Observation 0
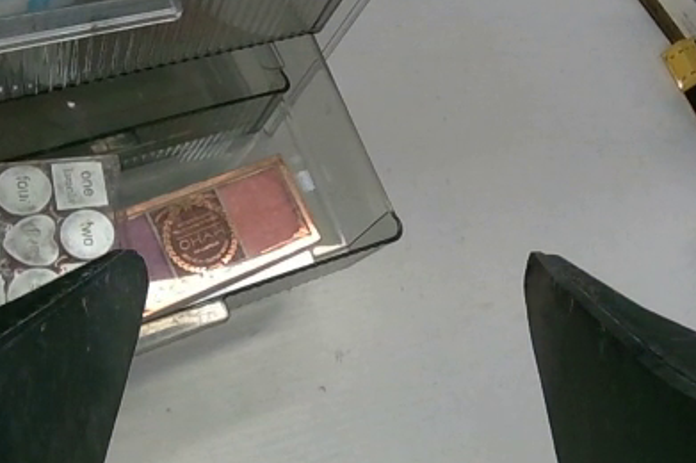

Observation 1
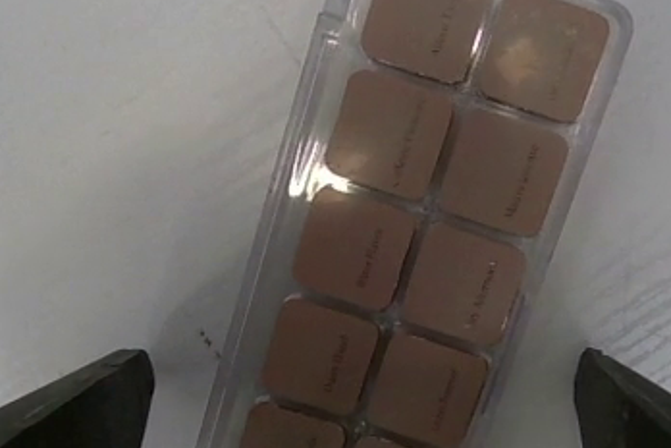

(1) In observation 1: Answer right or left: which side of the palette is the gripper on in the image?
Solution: left
